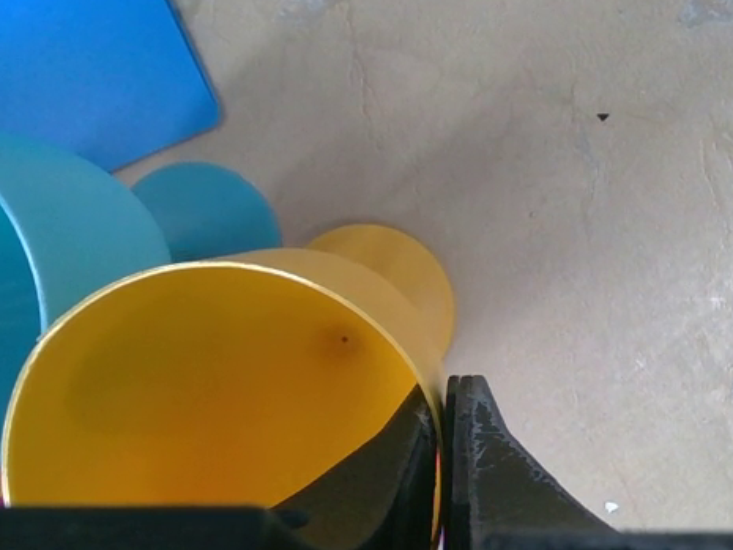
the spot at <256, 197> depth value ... 308 mm
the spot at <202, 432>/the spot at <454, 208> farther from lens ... the spot at <454, 208>
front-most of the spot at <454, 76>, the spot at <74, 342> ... the spot at <74, 342>
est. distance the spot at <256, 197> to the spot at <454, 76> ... 101 mm
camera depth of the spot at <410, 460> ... 98 mm
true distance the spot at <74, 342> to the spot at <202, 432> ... 47 mm
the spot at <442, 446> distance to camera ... 114 mm
